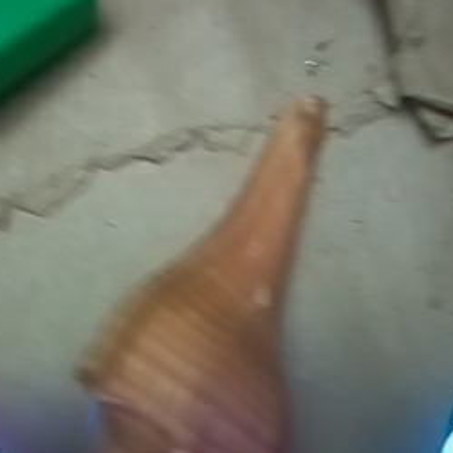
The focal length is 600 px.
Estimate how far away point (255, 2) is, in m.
0.110
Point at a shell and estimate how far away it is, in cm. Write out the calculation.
Position in the image: (183, 378)
Edges: (99, 335), (278, 358)
Span in pixels = √((278 − 99)² + (358 − 335)²) = 180 px
Physical span ≈ 2.6 cm
Depth = focal length × physical span ÷ span in pixels = 600 × 2.6 ÷ 180 = 8.7 cm
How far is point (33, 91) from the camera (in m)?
0.105
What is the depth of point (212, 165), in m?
0.106
